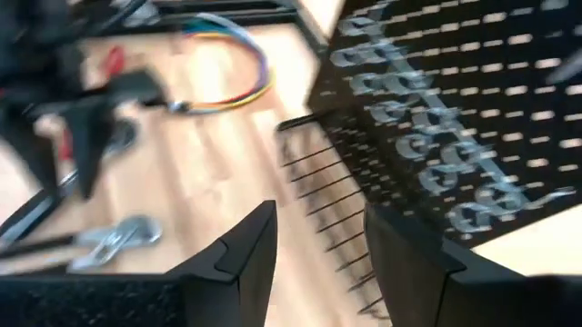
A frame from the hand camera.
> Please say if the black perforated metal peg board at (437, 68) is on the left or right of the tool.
Right
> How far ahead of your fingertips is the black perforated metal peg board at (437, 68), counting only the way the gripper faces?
Approximately 18 centimeters
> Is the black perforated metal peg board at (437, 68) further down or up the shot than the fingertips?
Up
